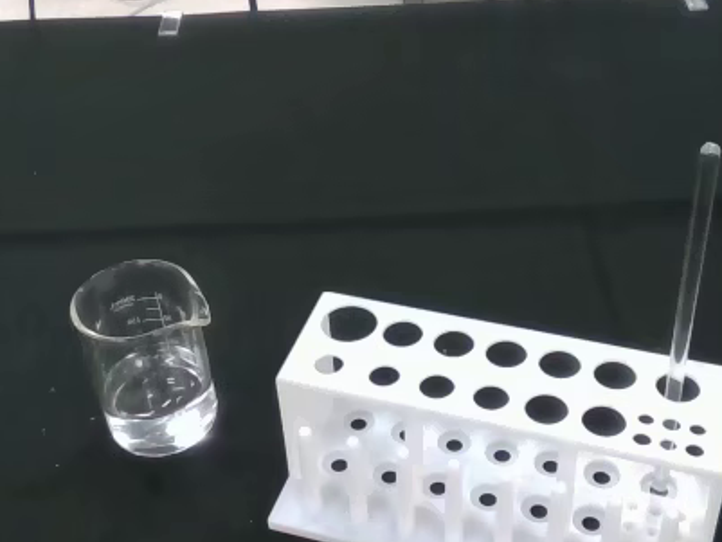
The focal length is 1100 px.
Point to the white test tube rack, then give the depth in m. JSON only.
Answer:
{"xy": [512, 443], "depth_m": 0.542}

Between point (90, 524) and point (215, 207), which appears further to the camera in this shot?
point (215, 207)

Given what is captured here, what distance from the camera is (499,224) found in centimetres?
79.4

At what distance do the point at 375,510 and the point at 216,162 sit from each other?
0.369 m

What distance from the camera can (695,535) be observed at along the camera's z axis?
54.9 centimetres

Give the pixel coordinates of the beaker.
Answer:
(146, 359)

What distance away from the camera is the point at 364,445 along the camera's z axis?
1.908 ft

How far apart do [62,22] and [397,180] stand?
0.414m

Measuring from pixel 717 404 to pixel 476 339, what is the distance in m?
0.126

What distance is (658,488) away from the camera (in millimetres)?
534

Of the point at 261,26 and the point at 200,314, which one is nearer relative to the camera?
the point at 200,314

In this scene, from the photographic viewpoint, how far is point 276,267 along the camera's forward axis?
0.771 m

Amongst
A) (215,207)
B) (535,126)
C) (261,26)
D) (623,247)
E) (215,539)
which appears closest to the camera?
(215,539)

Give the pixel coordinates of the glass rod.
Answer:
(690, 271)

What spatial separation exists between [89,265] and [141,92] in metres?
0.229

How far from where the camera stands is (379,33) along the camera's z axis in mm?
1020

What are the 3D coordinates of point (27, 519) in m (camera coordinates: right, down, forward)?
(-0.183, 0.137, 0.620)

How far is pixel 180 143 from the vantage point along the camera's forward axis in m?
0.896

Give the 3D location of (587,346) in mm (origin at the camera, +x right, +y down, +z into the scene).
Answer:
(119, 40, 573)

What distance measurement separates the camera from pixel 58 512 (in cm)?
62.2
